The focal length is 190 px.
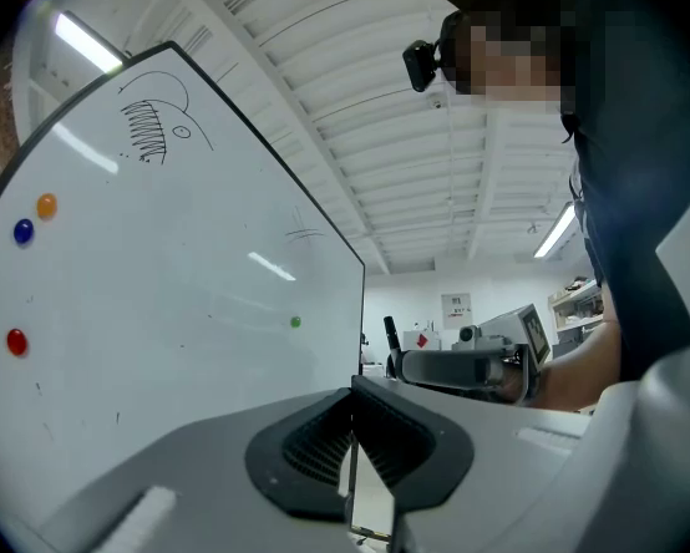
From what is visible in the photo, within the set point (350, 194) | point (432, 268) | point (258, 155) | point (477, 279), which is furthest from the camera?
point (432, 268)

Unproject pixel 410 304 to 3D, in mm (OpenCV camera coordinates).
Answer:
(1168, 497, 3218)

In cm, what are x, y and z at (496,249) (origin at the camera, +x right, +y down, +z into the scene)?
(275.0, -52.5, 285.7)

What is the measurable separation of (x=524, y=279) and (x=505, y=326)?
3.94m

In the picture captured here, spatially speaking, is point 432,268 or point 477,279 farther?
point 432,268

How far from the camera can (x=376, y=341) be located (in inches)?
124.39

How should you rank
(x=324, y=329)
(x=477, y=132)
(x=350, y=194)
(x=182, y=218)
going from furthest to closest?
(x=350, y=194) → (x=477, y=132) → (x=324, y=329) → (x=182, y=218)

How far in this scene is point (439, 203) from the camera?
2163 mm

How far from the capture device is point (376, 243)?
300.8 cm

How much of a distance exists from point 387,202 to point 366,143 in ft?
2.70

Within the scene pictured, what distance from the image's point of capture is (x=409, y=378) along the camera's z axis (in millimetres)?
138

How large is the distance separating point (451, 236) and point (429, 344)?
175.1cm

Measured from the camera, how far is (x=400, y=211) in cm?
236.9

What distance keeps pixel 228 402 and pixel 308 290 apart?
38.0 cm

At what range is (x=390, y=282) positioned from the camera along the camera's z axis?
3.52 metres

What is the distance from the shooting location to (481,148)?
4.550 feet

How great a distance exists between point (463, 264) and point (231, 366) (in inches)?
146.34

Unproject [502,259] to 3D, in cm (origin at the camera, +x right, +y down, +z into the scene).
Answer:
(292.8, -35.2, 287.8)

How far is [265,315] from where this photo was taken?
16.63 inches

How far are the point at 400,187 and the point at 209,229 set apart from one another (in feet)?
7.02

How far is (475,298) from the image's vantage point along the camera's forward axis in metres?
2.84

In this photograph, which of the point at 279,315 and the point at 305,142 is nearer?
the point at 279,315

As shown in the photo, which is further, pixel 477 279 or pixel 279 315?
pixel 477 279
